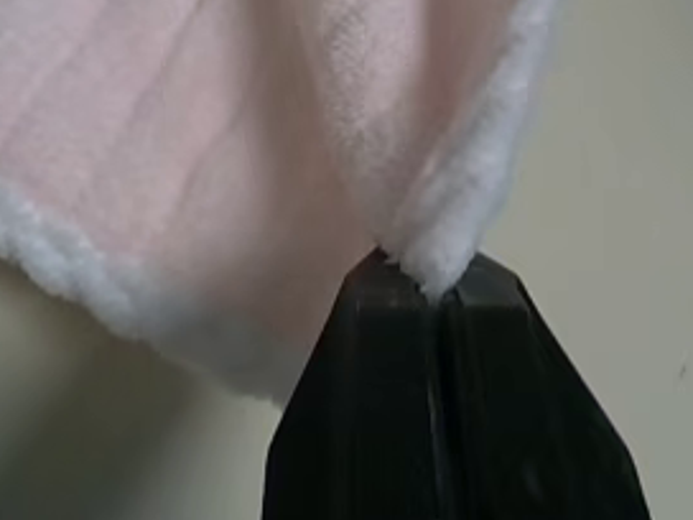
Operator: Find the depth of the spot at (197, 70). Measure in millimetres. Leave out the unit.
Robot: 135
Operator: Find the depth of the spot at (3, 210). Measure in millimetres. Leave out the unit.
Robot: 124
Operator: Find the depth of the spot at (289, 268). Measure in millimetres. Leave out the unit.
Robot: 131
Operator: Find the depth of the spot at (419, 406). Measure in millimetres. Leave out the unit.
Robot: 82
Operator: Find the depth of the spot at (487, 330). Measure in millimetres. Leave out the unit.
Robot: 90
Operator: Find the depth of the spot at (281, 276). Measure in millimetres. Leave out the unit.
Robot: 131
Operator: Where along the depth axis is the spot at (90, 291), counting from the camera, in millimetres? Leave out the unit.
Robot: 128
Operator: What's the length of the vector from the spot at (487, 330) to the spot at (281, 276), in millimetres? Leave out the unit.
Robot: 46
